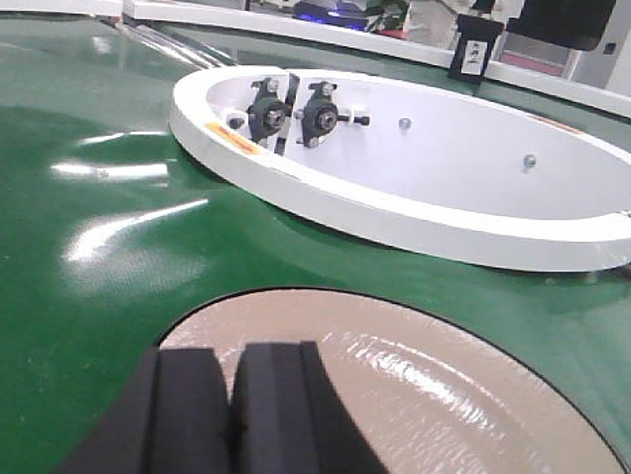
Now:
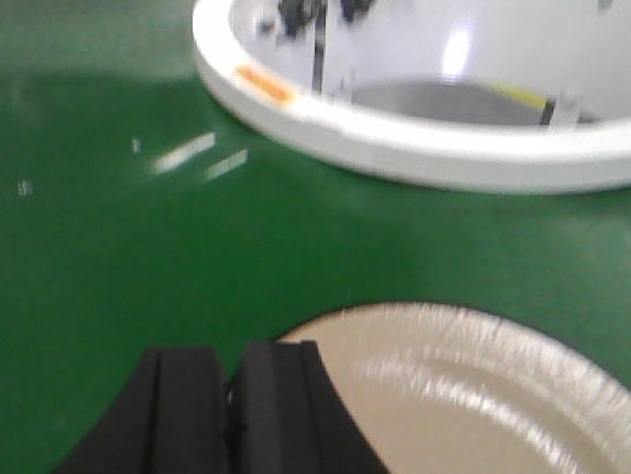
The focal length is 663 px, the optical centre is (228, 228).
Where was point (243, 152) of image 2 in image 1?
[204, 192]
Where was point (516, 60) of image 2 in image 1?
[449, 202]
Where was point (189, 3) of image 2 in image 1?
[168, 90]
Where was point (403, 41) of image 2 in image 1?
[352, 168]
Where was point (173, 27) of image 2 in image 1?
[151, 102]
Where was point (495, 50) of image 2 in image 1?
[432, 191]
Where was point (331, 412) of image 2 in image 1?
on the gripper
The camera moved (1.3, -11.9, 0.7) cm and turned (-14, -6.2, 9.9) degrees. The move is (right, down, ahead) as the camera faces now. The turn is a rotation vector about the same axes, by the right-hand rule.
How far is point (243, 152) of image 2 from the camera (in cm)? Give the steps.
Same point in image 1: (204, 192)
Lens distortion: small
Without the rotation = (204, 192) rotated by (14, 6.2, -9.9) degrees = (256, 23)
Disparity in y = 23 - 152 = -129 px
Pixels from centre = 23 - 228 = -205 px
Depth = (focal length × move down - pixels from centre × move ahead) / disparity = (663 × (-11.9) - (-205) × 0.7) / (-129) = (-7889.7 - (-143.5)) / (-129) = -7746.2 / (-129) = 60.0 cm
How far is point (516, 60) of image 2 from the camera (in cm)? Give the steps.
Same point in image 1: (449, 202)
Lens distortion: small
Without the rotation = (449, 202) rotated by (14, 6.2, -9.9) degrees = (522, -18)
Disparity in y = -18 - 60 = -78 px
Pixels from centre = -18 - 228 = -246 px
Depth = (focal length × move down - pixels from centre × move ahead) / disparity = (663 × (-11.9) - (-246) × 0.7) / (-78) = (-7889.7 - (-172.2)) / (-78) = -7717.5 / (-78) = 98.9 cm
